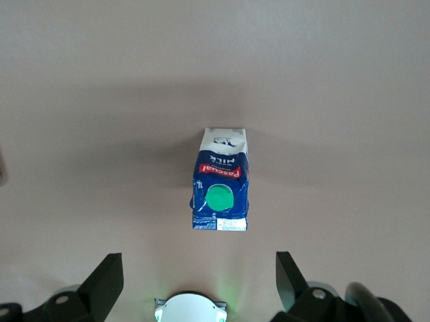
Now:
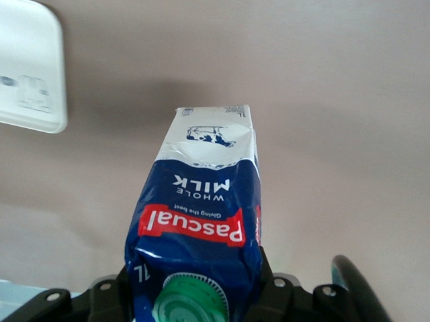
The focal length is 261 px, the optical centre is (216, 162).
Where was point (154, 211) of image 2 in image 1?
moved
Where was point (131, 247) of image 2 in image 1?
on the gripper
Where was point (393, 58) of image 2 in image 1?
[259, 66]
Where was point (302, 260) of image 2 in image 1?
[257, 277]
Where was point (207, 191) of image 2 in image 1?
moved
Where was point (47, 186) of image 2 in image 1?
out of view
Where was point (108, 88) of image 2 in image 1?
[28, 141]
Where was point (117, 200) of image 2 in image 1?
[64, 242]
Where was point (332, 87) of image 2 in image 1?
[217, 101]
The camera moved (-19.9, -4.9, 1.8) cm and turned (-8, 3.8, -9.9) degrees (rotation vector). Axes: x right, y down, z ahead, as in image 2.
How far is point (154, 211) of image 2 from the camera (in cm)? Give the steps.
In image 1: it moved, so can't triangulate
Estimated depth ≈ 13.0 cm
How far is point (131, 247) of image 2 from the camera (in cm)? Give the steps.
In image 1: it moves with the camera, so can't triangulate
Estimated depth ≈ 11.7 cm
